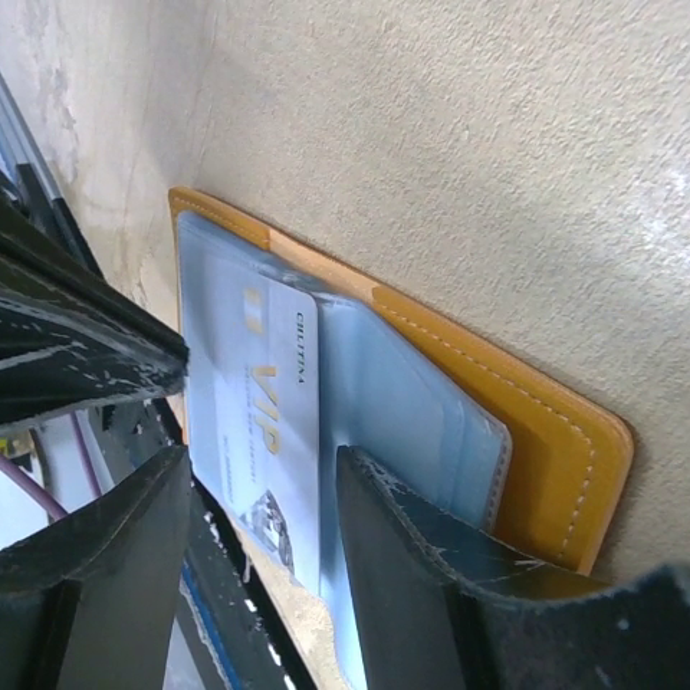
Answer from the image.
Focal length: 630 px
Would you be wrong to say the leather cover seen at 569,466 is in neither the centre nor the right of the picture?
yes
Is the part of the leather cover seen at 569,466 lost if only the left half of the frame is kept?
yes
